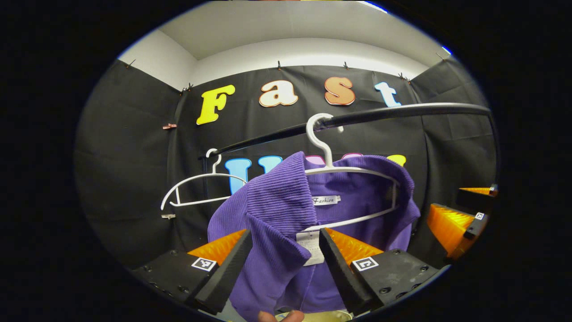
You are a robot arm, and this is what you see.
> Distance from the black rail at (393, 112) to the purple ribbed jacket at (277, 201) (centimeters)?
20.5 cm.
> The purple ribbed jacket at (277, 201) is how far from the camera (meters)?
0.168 m.
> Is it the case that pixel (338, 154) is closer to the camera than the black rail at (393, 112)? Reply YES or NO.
NO.
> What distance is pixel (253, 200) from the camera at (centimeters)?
17.6 cm.
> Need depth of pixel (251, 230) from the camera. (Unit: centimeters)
17.2 cm.
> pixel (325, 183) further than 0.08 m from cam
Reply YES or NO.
YES.
